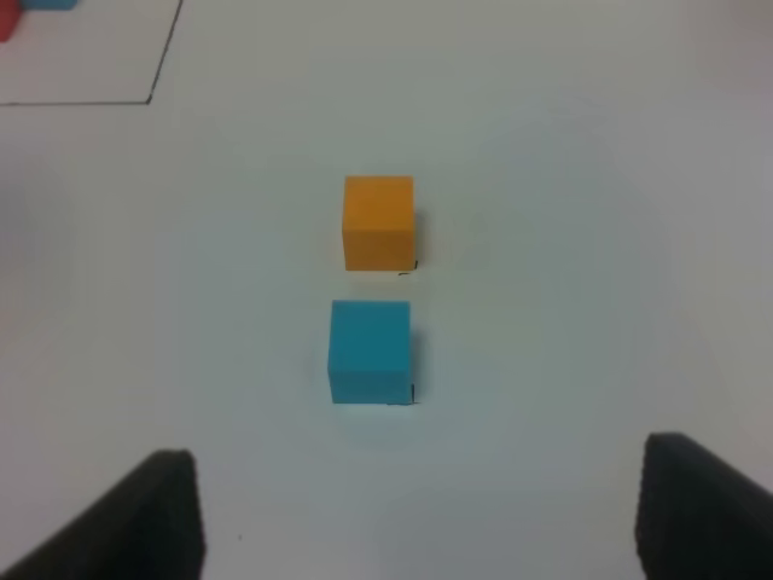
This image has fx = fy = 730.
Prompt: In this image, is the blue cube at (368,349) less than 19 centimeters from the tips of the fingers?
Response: No

